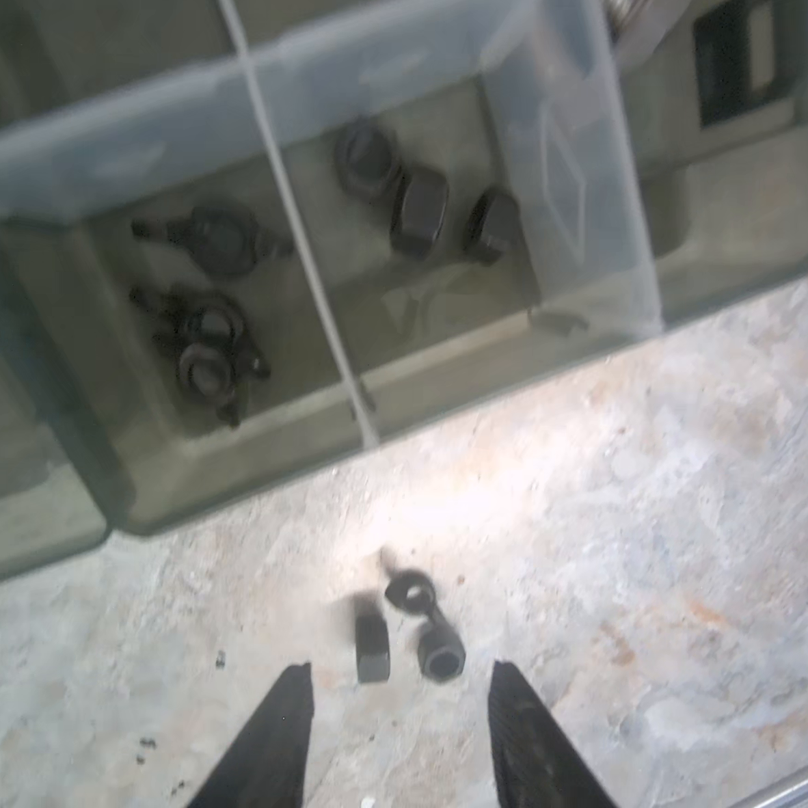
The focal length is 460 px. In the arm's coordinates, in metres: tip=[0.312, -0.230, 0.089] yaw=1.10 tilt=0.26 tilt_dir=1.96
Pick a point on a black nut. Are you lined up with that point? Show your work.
Black nut: at (421, 194)
Spot straight below the gripper: (360, 507)
Offset right in the picture ≈ 0.016 m
Offset up in the picture ≈ 0.096 m
Picture right, in the arm's axes = (cos(yaw), sin(yaw)) = (cos(1.10), sin(1.10)) = (0.454, 0.891)
Picture up, in the arm's axes = (-sin(yaw), cos(yaw)) = (-0.891, 0.454)
Move = offset right · picture right + offset up · picture up = 0.016 · (0.454, 0.891) + 0.096 · (-0.891, 0.454) = (-0.078, 0.058) m
New position = tip + move = (0.312, -0.230) + (-0.078, 0.058) = (0.234, -0.172) m
Length of the move = √((-0.078)² + 0.058²) = 0.097 m
Lined up (within 0.02 m)? 0.097 ≥ 0.02, so no
